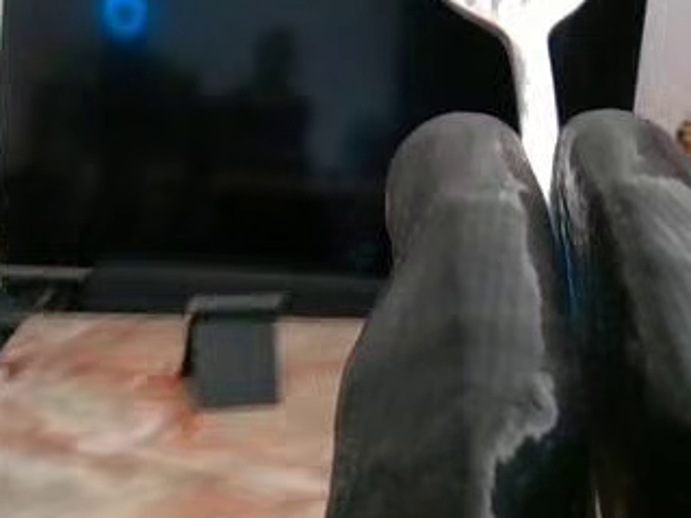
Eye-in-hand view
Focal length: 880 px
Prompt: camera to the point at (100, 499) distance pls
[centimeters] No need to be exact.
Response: I'd estimate 52 centimeters.

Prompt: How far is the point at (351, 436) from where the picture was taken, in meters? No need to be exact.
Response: Somewhere near 0.07 meters.

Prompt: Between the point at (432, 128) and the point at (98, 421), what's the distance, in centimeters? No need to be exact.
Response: Just about 57 centimeters.

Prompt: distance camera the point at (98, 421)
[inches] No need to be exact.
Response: Roughly 24 inches.

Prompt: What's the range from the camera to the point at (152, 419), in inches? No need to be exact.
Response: I'd estimate 25 inches.

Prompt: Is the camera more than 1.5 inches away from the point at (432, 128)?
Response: yes

